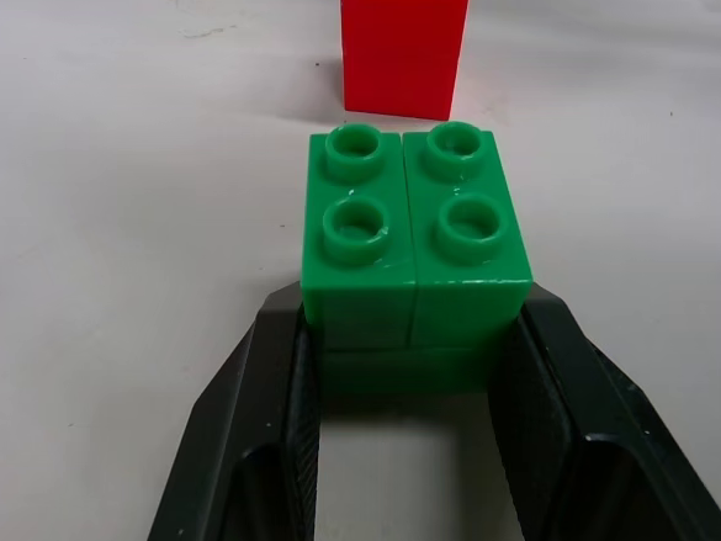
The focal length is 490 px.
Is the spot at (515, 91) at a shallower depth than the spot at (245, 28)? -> yes
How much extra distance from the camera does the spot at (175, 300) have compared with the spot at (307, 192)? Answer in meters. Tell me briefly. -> Around 0.020m deeper.
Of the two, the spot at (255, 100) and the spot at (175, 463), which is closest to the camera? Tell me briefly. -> The spot at (175, 463) sits closer.
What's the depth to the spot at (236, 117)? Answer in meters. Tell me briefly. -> It's about 0.141m away.
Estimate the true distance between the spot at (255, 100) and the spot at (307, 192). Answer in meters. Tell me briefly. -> My estimate is 0.077m.
